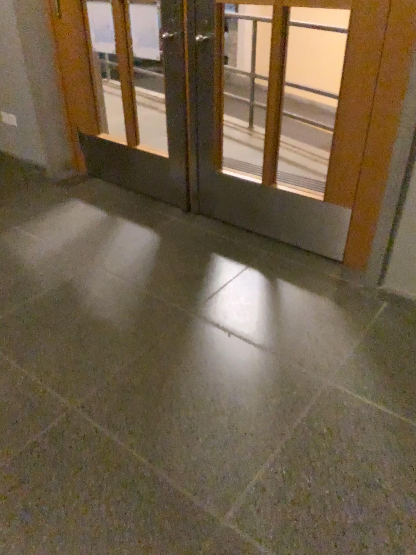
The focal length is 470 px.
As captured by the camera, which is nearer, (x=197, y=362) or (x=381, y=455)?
(x=381, y=455)

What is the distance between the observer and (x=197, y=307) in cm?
219

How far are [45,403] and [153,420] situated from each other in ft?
1.37

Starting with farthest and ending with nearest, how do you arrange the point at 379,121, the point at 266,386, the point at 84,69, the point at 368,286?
the point at 84,69 > the point at 368,286 > the point at 379,121 > the point at 266,386

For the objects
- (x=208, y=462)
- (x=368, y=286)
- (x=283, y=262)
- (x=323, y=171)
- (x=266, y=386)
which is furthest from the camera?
(x=323, y=171)

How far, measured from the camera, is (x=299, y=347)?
196cm

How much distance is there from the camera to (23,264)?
252 cm

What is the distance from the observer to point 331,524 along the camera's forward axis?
1342 millimetres

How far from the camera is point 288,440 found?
1581 millimetres

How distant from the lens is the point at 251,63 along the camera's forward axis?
405cm

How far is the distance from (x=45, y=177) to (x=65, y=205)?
20.6 inches

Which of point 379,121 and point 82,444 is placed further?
point 379,121

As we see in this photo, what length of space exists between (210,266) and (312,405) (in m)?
0.99

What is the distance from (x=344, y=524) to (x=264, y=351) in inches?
29.0

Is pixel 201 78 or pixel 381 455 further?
pixel 201 78

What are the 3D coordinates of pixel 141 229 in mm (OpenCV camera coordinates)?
(-401, -252, 2818)

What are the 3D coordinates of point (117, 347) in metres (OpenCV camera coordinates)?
(-0.38, 0.32, 1.98)

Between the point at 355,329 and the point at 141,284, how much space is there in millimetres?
1052

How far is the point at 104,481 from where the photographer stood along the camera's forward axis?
1467 millimetres

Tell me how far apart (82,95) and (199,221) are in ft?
4.02

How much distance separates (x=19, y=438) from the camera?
1602mm

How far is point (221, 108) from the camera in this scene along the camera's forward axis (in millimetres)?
2574

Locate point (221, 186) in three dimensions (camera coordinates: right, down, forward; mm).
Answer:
(83, -506, 2768)
